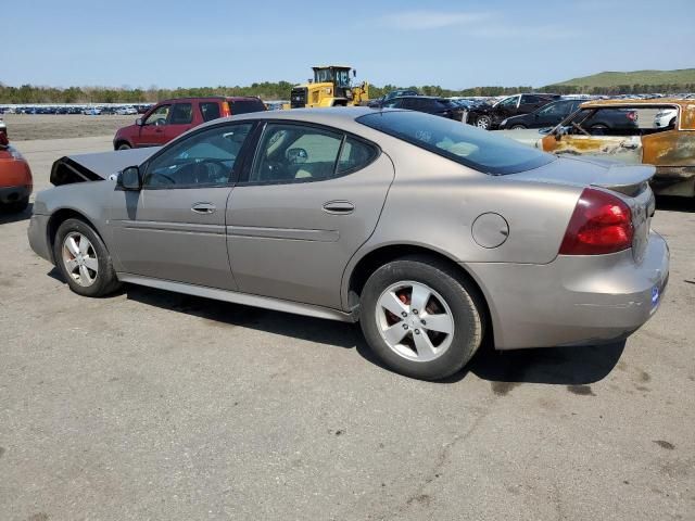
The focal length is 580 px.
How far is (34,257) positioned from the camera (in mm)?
6254

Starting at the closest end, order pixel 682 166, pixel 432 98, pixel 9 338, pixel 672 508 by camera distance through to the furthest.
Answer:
1. pixel 672 508
2. pixel 9 338
3. pixel 682 166
4. pixel 432 98

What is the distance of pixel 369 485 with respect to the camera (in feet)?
8.11

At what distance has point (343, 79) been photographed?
31.1 metres

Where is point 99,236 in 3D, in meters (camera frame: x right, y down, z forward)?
(-1.98, -0.19, 4.61)

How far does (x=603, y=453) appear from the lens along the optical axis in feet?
8.70

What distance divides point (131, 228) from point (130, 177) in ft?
1.25

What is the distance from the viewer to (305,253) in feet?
11.5

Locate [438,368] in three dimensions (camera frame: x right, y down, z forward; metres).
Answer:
(0.51, 0.60, 3.24)

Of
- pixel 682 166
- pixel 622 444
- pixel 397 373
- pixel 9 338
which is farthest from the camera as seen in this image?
pixel 682 166

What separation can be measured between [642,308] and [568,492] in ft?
3.31

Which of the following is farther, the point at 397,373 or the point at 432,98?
the point at 432,98

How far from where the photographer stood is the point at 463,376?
342 cm

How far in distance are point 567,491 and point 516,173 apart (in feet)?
5.46

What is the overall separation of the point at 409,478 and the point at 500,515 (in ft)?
1.34

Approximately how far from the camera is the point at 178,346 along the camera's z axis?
12.8 feet

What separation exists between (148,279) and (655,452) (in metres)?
3.50

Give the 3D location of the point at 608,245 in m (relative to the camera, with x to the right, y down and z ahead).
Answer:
(1.27, -0.07, 2.82)

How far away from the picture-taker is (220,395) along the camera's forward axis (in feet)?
10.7

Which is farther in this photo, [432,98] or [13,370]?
[432,98]

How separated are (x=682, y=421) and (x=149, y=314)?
363 centimetres

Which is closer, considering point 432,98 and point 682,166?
point 682,166

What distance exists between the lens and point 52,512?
7.74 ft
